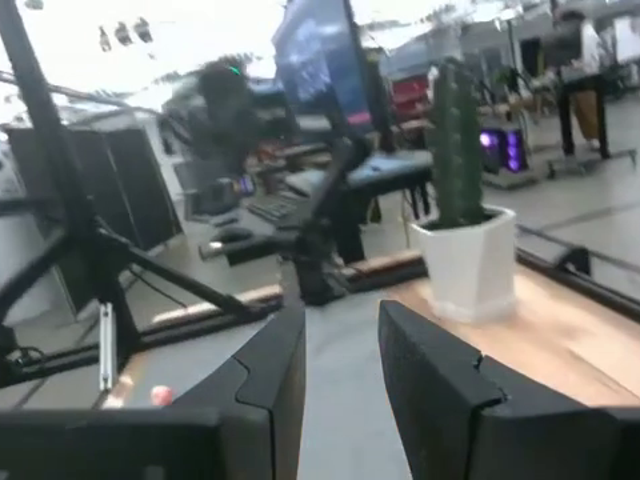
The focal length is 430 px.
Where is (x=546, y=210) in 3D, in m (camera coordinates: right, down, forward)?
(1.879, -0.249, 3.670)

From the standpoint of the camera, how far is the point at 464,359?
0.074 metres

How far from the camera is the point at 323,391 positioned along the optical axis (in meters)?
0.546

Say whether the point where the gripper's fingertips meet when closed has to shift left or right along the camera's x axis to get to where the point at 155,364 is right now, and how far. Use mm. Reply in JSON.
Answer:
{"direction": "left", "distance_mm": 287}

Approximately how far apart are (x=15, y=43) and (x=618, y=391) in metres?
0.923

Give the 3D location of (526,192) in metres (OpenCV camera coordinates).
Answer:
(2.001, -0.460, 4.285)

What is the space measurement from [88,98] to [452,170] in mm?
4796

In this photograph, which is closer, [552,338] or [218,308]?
[552,338]

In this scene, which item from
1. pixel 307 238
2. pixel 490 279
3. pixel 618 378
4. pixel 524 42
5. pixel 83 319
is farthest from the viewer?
pixel 524 42

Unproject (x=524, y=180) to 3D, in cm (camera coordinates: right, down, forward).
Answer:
(212.1, -61.6, 457.2)

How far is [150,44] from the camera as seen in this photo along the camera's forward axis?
4.397 meters

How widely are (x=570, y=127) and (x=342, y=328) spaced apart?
476.4 centimetres

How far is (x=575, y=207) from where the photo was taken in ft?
11.737

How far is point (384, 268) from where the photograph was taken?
2.872 feet

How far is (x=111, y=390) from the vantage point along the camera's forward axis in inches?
26.33

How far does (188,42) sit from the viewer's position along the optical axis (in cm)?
443.4

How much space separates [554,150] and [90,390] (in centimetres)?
531.7

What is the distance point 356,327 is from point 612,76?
5.162 meters

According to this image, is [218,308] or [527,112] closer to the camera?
[218,308]

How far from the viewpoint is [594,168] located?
451.2 centimetres

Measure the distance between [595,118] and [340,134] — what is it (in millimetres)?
4501

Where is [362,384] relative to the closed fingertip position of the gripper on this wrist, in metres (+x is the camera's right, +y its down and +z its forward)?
(0.046, 0.162, 0.432)

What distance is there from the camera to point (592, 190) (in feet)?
12.719

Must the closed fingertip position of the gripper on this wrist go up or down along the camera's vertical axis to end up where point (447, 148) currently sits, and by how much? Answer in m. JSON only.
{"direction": "up", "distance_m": 0.143}

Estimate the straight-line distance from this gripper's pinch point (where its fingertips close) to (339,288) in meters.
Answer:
0.704

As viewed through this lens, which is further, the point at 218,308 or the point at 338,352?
the point at 218,308

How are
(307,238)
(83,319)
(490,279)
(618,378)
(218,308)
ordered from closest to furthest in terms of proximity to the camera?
1. (618,378)
2. (490,279)
3. (307,238)
4. (218,308)
5. (83,319)
